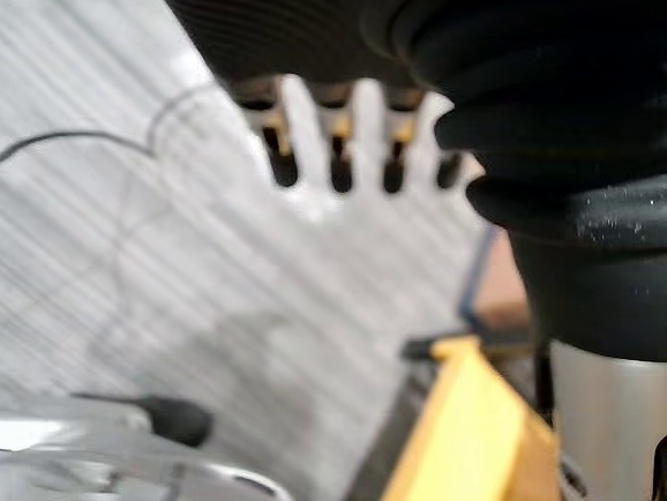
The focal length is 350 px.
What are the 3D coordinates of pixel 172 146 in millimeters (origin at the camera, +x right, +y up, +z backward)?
(-275, 179, -627)

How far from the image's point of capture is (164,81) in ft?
2.131

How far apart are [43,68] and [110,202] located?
0.762 ft

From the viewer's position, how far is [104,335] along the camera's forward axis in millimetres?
514

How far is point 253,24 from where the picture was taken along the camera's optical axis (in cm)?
8.1

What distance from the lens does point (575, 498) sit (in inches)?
2.48

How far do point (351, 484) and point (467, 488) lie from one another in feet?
0.725

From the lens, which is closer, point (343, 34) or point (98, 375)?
point (343, 34)

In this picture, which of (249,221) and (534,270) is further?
(249,221)

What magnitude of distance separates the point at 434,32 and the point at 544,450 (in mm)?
644

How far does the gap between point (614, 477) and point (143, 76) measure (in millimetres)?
768

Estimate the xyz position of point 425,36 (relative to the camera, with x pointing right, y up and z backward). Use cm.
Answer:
(1.6, 3.6, -5.9)

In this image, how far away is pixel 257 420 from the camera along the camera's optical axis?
1.862 feet

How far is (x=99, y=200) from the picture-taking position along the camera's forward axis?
55.9 cm

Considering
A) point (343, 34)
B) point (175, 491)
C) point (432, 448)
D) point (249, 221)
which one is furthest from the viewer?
point (249, 221)

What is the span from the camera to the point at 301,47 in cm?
8.8

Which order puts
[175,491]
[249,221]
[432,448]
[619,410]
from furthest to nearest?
[249,221] → [432,448] → [175,491] → [619,410]

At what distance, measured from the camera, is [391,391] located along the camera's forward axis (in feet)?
2.200

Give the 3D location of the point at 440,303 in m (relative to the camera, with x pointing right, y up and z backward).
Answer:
(0.246, -0.120, -0.777)

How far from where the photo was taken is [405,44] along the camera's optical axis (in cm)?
6.4

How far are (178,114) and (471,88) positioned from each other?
0.691 m

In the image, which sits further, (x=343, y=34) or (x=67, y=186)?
(x=67, y=186)

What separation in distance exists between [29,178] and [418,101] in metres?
0.623
